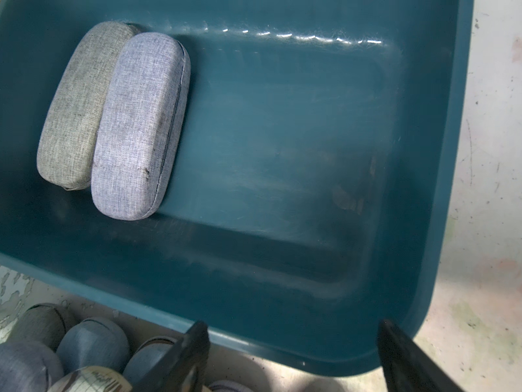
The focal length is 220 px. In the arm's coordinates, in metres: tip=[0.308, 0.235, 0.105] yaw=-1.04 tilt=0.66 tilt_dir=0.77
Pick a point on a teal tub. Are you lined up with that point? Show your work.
Teal tub: pixel (287, 247)
Where the gripper would land if it went straight down: (305, 287)
Error right in the picture ≈ -0.015 m
Error up in the picture ≈ 0.030 m
Picture right, in the arm's axes = (cos(yaw), sin(yaw)) = (cos(-1.04), sin(-1.04)) = (0.506, -0.862)
Picture up, in the arm's axes = (-sin(yaw), cos(yaw)) = (0.862, 0.506)
Move = error right * picture right + error up * picture up = -0.015 * (0.506, -0.862) + 0.030 * (0.862, 0.506) = (0.018, 0.028) m
Goal = tip + move = (0.308, 0.235) + (0.018, 0.028) = (0.326, 0.263) m
Distance to move = sqrt(0.018^2 + 0.028^2) = 0.033 m
Lined up (within 0.02 m)? 0.033 >= 0.02, so no
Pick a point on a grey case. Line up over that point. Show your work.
Grey case: pixel (148, 89)
Where the gripper would land if it went straight down: (305, 287)
Error right in the picture ≈ -0.128 m
Error up in the picture ≈ 0.152 m
Picture right, in the arm's axes = (cos(yaw), sin(yaw)) = (cos(-1.04), sin(-1.04)) = (0.506, -0.862)
Picture up, in the arm's axes = (-sin(yaw), cos(yaw)) = (0.862, 0.506)
Move = error right * picture right + error up * picture up = -0.128 * (0.506, -0.862) + 0.152 * (0.862, 0.506) = (0.066, 0.187) m
Goal = tip + move = (0.308, 0.235) + (0.066, 0.187) = (0.374, 0.422) m
Distance to move = sqrt(0.066^2 + 0.187^2) = 0.198 m
Lined up to begin with (within 0.02 m)? 0.198 >= 0.02, so no
